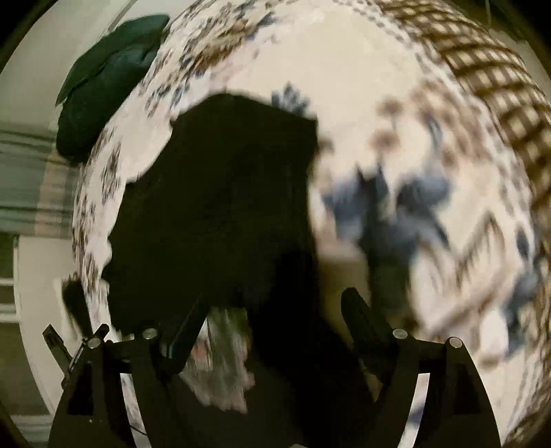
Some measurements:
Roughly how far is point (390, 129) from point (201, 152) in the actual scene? 23.4 centimetres
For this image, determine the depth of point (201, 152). 26.5 centimetres
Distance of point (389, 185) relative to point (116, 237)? 55.5 centimetres
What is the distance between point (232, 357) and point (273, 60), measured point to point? 40.1 centimetres
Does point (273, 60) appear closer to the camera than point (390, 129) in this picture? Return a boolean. False
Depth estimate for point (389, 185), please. 15.5 centimetres
